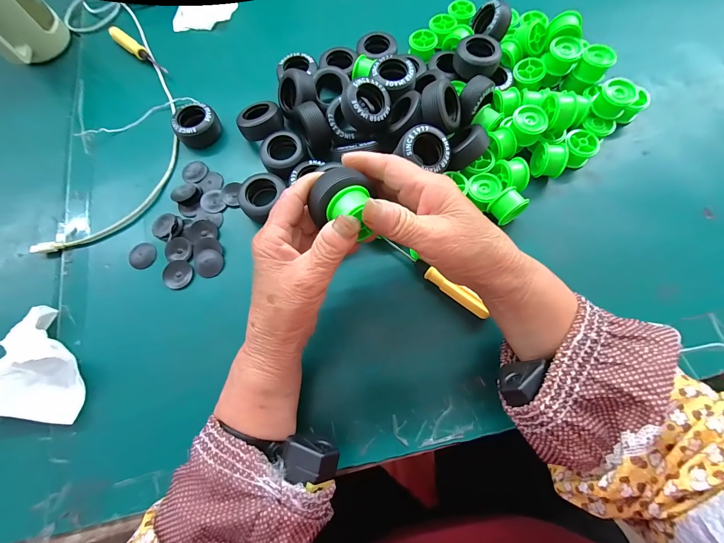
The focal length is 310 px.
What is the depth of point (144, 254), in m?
0.311
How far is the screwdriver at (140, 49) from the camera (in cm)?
40.3
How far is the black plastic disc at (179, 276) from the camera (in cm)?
30.6
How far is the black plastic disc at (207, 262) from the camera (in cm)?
30.5
